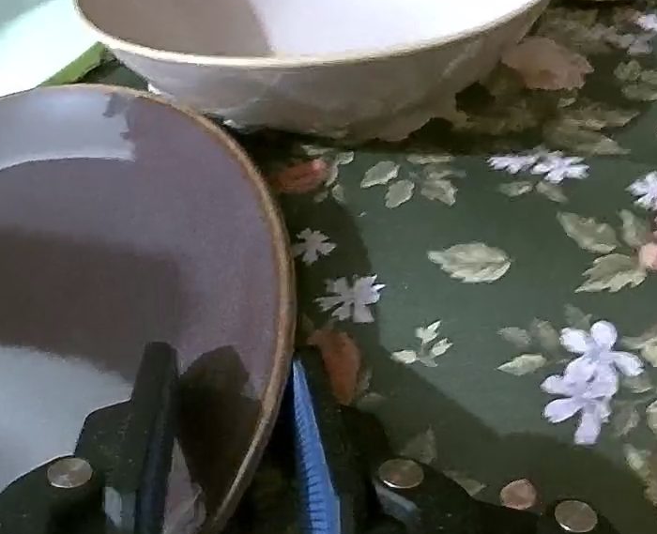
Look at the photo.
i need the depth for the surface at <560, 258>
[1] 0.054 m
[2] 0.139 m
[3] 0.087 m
2
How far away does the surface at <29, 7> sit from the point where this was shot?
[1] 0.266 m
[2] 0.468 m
1
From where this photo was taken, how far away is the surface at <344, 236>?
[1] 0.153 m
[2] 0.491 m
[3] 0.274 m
1
